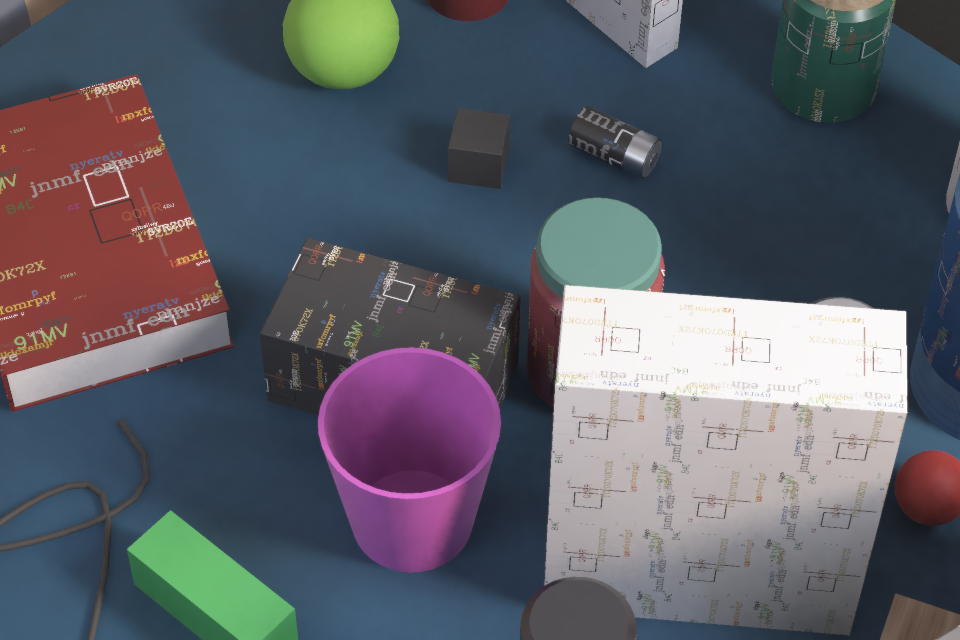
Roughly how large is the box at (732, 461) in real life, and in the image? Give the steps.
Real size ≈ 15.8 cm
Edges: (552, 448), (890, 474)
Size in the image = √((890 − 552)² + (474 − 448)²) = 339 px
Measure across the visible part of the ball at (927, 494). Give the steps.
Real size ≈ 3.8 cm
Edges: (927, 451), (927, 524)
Size in the image = 524 − 451 = 73 px
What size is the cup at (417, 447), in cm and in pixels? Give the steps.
Real size ≈ 11.6 cm
Edges: (383, 351), (456, 554)
Size in the image = √((456 − 383)² + (554 − 351)²) = 216 px
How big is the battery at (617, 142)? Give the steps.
Real size ≈ 5.4 cm
Edges: (573, 122), (656, 161)
Size in the image = √((656 − 573)² + (161 − 122)²) = 92 px
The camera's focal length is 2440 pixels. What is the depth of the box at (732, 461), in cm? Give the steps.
Distance = focal length × real size / size in the image = 2440 × 15.8 / 339 = 113.7 cm
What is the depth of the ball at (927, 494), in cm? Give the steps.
Distance = focal length × real size / size in the image = 2440 × 3.8 / 73 = 127.0 cm
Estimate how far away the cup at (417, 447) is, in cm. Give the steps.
Distance = focal length × real size / size in the image = 2440 × 11.6 / 216 = 131.0 cm
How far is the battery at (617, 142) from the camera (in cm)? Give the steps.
Distance = focal length × real size / size in the image = 2440 × 5.4 / 92 = 143.2 cm
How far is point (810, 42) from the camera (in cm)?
141.6
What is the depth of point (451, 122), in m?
1.470
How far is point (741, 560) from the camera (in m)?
1.212
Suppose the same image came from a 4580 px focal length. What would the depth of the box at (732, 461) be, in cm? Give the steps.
Distance = focal length × real size / size in the image = 4580 × 15.8 / 339 = 213.5 cm
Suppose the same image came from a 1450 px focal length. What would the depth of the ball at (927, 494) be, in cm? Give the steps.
Distance = focal length × real size / size in the image = 1450 × 3.8 / 73 = 75.5 cm
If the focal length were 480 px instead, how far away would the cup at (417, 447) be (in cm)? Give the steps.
Distance = focal length × real size / size in the image = 480 × 11.6 / 216 = 25.8 cm
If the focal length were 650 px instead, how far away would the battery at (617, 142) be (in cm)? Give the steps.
Distance = focal length × real size / size in the image = 650 × 5.4 / 92 = 38.2 cm
